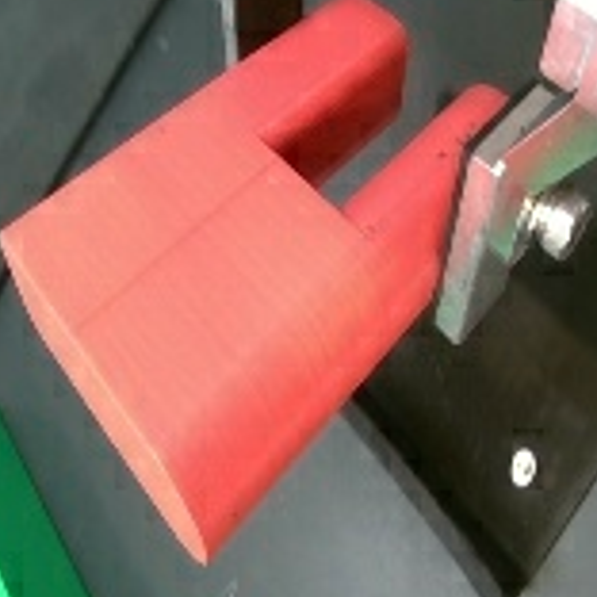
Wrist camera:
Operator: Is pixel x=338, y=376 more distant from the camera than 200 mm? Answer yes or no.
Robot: no
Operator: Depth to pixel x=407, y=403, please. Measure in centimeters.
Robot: approx. 27.1 cm
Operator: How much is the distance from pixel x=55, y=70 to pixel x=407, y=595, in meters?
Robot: approx. 0.312 m
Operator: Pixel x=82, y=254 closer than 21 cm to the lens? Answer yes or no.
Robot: yes
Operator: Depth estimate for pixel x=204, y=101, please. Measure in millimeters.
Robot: approx. 147 mm
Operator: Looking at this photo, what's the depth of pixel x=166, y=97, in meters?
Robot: approx. 0.378 m
